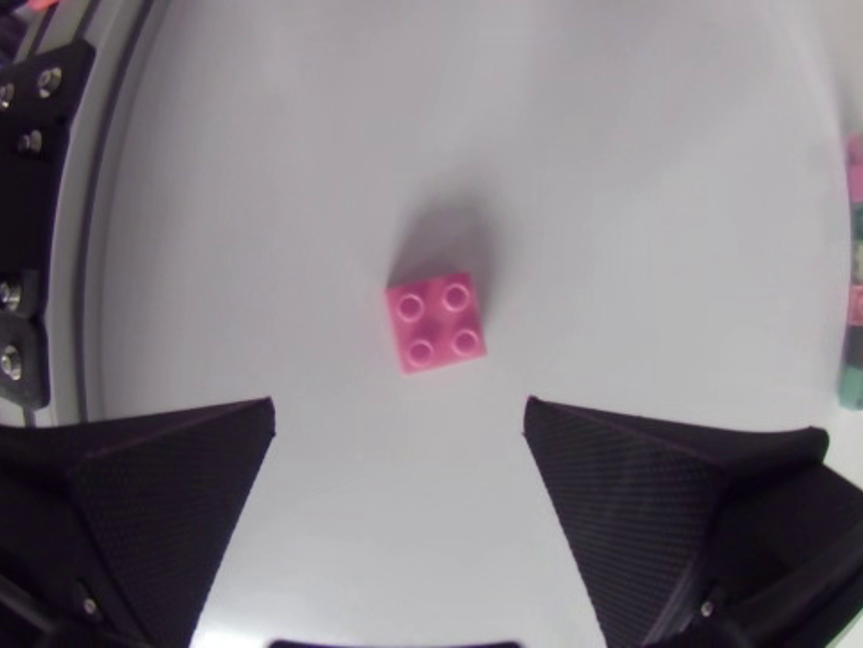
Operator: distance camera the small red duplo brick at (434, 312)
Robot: Roughly 14.2 cm from the viewpoint.
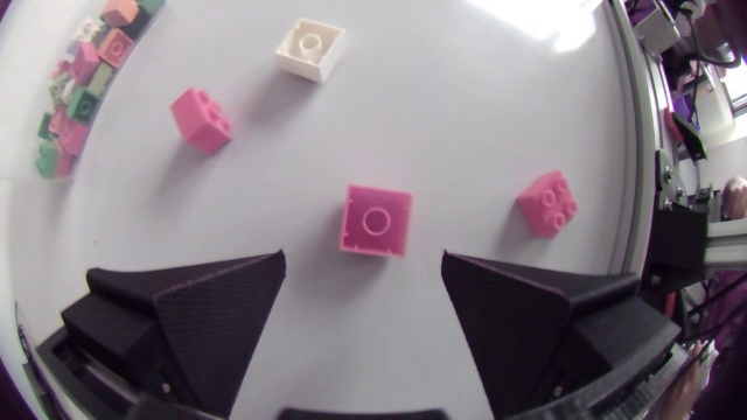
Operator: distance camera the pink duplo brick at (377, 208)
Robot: Roughly 12.9 cm from the viewpoint.
